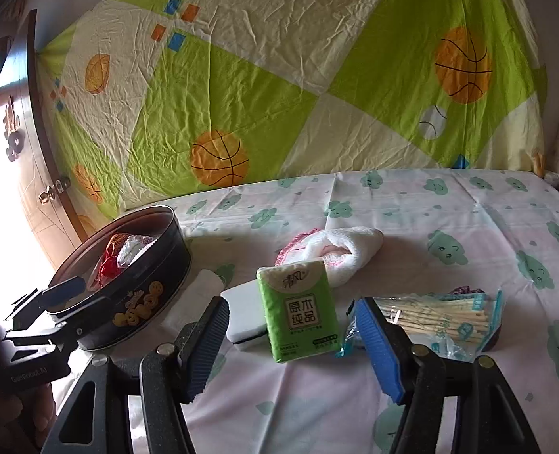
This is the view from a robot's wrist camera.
Prompt: Between the spot at pixel (444, 375) and the spot at pixel (203, 79), which is further from where the shot was taken?
1. the spot at pixel (203, 79)
2. the spot at pixel (444, 375)
Response: 1

Prompt: How much distance separates the camera from the spot at pixel (85, 259)?
1. 0.51 metres
2. 0.36 metres
Response: 2

Prompt: Roughly how far is the spot at pixel (444, 375) from the spot at pixel (192, 60) in the actual scene?
1. 0.31 metres
2. 0.56 metres
3. 1.03 metres
4. 1.89 metres
Response: 2

Prompt: What's the additional depth of the spot at pixel (378, 138) compared with the spot at pixel (227, 293)?
1. 0.06 metres
2. 0.14 metres
3. 0.21 metres
4. 0.09 metres
Response: 3

Prompt: The spot at pixel (245, 274) is how far from the camera?
1. 0.06 metres
2. 0.13 metres
3. 0.61 metres
4. 0.28 metres
Response: 4

Prompt: Where along the depth axis is the spot at pixel (192, 60), counting from the camera?
1. 0.19 metres
2. 0.39 metres
3. 0.81 metres
Response: 2

